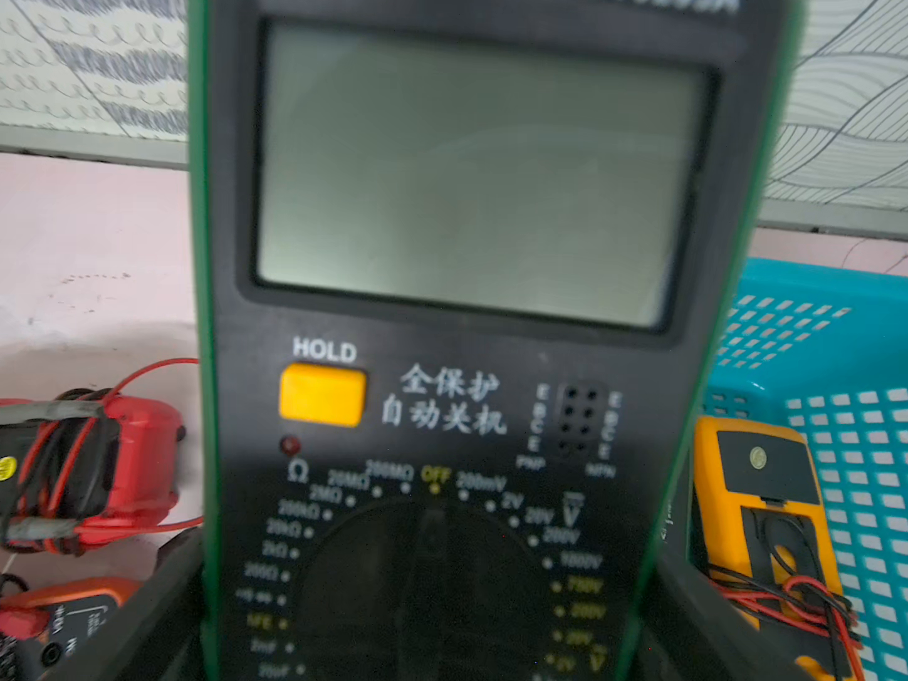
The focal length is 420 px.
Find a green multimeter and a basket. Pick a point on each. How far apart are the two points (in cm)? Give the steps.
Green multimeter: at (482, 114), depth ≈ 5.8 cm
Basket: at (853, 357), depth ≈ 25.3 cm
Offset across the image ≈ 26.3 cm
Depth offset = 25.3 - 5.8 = 19.5 cm
Straight-line distance = √(offset across the image² + depth offset²) = √(26.3² + 19.5²) = 32.7 cm
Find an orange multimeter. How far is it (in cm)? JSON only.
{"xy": [766, 532], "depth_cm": 24.2}
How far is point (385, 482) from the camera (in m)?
0.067
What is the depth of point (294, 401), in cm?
6.4
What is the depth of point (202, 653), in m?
0.078
